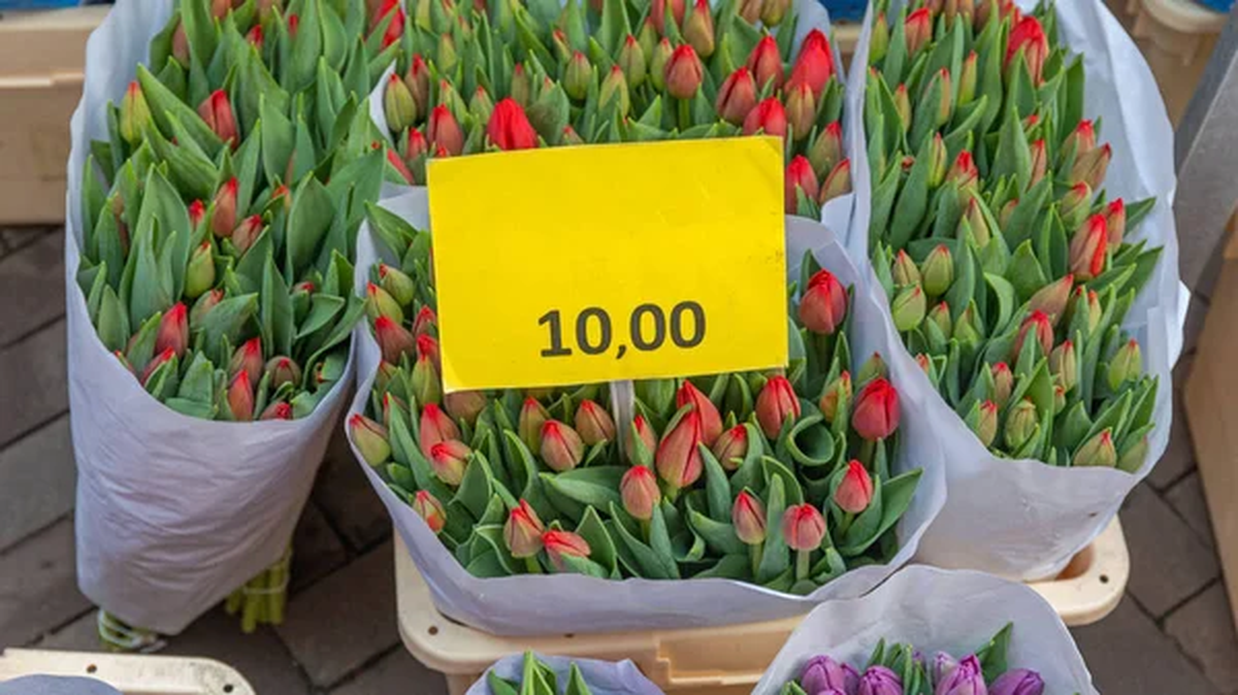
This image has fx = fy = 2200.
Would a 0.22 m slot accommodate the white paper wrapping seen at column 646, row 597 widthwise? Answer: no
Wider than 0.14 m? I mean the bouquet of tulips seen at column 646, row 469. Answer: yes
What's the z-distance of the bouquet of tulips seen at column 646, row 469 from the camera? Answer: about 1.25 m
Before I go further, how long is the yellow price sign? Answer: about 0.19 m
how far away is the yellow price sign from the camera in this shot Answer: about 1.22 m
